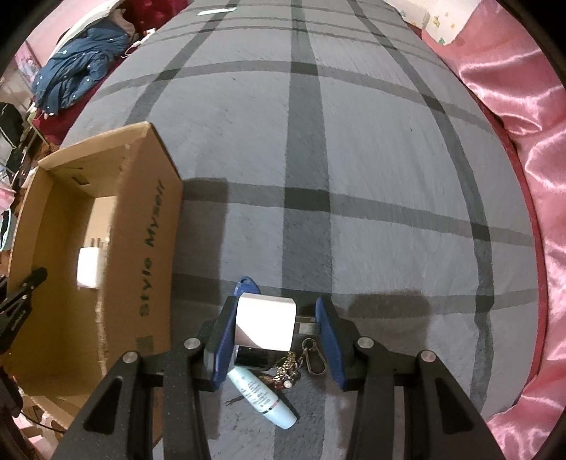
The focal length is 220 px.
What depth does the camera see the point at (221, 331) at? Roughly 0.082 m from the viewpoint.
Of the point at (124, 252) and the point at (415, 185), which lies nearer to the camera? The point at (124, 252) is nearer.
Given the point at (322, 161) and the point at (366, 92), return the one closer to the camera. Going with the point at (322, 161).
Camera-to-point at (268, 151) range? The camera is 0.267 m from the point at (268, 151).
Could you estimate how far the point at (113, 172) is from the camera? 0.199 m, roughly.
